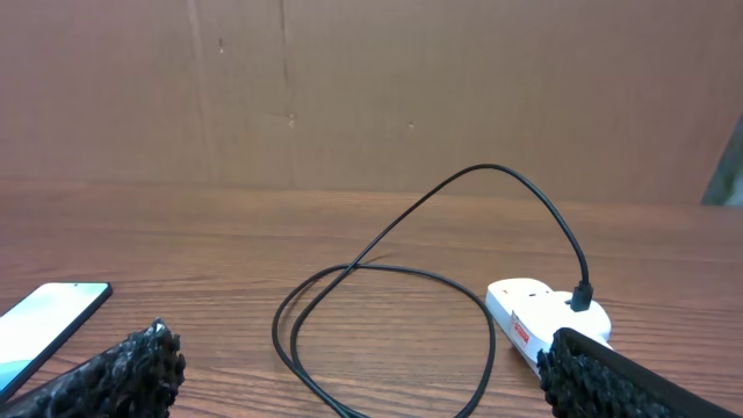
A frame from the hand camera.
If the camera wanted to lean toward the phone at (40, 323), which way would it lean, right or left?
Answer: left
Exchanging the black plug at (584, 290) with the phone at (40, 323), does the phone at (40, 323) travel toward the image's right or left side?
Answer: right
